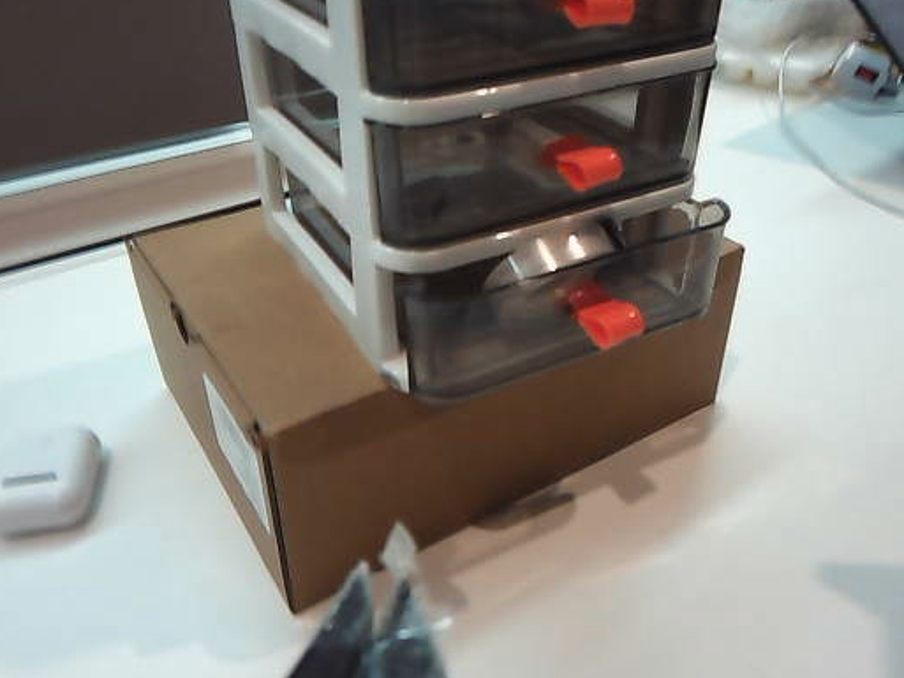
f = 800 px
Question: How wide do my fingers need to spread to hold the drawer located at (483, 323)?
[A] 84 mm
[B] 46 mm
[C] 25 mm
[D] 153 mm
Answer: [B] 46 mm

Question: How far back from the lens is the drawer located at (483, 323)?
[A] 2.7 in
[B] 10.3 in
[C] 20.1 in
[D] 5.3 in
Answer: [B] 10.3 in

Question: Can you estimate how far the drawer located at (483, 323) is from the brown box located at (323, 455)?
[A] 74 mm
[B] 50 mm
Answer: [A] 74 mm

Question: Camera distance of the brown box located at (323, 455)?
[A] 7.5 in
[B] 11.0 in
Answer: [B] 11.0 in

